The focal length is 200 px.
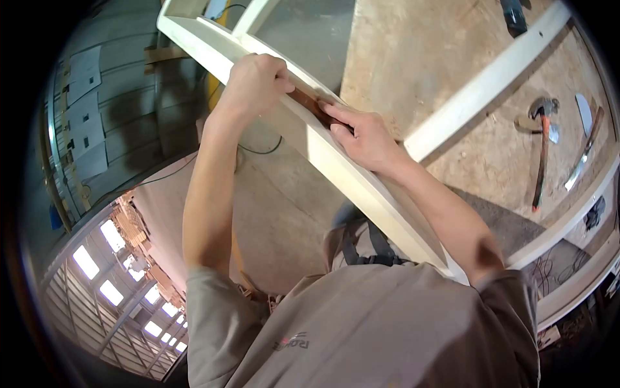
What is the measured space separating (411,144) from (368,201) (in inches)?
5.47

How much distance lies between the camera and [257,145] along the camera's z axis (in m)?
1.576

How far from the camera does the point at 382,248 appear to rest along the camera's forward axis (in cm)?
38.1

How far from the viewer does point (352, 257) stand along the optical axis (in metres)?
0.409

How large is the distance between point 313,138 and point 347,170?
0.222 ft

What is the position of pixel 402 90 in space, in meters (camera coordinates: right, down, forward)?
(0.168, -0.197, 0.309)

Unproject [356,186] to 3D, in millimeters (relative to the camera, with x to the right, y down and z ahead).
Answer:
(69, -11, 292)

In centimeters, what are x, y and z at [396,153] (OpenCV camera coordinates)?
(11.9, -5.8, 25.6)

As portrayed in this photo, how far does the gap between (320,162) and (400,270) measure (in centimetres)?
20.5

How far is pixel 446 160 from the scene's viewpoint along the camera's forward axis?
0.330 metres

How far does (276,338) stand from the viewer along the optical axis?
8.47 inches

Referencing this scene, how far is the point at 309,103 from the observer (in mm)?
298

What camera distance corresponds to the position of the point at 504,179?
0.277 m

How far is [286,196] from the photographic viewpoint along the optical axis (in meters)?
1.779

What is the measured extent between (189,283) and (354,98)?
42.7 cm

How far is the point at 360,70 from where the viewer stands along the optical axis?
322mm
